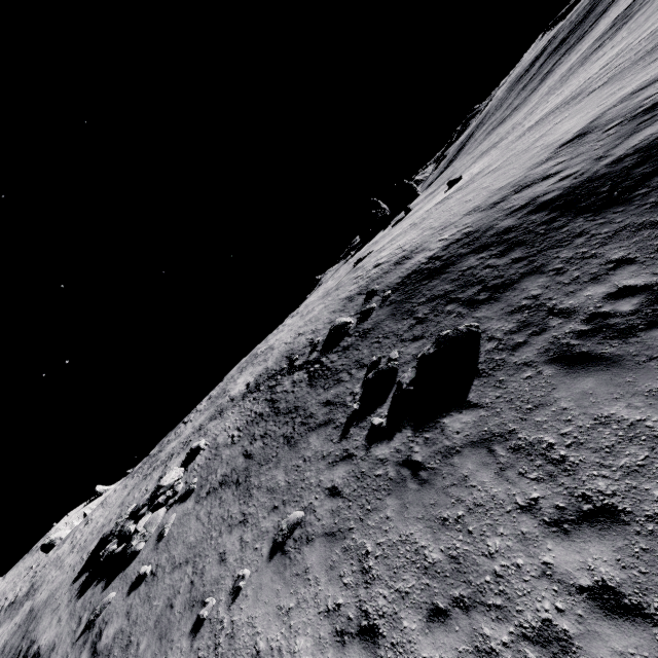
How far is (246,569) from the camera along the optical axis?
8727mm

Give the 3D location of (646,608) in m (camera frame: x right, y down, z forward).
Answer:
(3.60, 3.17, 3.73)

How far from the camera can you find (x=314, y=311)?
2744 cm

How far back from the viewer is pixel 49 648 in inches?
468

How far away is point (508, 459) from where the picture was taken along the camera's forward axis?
6.20 m

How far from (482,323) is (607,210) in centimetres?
473

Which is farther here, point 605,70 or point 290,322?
point 290,322

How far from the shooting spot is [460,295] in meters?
11.8

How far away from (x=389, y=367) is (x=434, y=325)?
2.27m

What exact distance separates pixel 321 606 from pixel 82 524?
29.2 metres

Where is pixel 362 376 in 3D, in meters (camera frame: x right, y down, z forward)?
(1.26, 1.81, 12.45)

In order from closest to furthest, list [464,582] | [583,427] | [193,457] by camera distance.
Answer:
[464,582] < [583,427] < [193,457]

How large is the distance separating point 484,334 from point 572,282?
2404 millimetres

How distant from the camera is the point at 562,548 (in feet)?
15.3

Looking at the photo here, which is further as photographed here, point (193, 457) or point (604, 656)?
point (193, 457)

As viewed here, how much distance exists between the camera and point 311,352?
61.6 ft

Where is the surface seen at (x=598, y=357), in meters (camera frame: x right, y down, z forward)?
(5.21, 0.55, 6.35)

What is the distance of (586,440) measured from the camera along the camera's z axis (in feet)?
17.9

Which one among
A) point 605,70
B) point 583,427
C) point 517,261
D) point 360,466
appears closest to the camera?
point 583,427

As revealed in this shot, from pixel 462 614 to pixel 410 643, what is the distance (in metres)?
0.95

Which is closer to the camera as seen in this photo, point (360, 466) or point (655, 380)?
point (655, 380)

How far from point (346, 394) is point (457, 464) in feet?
18.9

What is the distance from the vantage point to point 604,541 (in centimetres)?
440
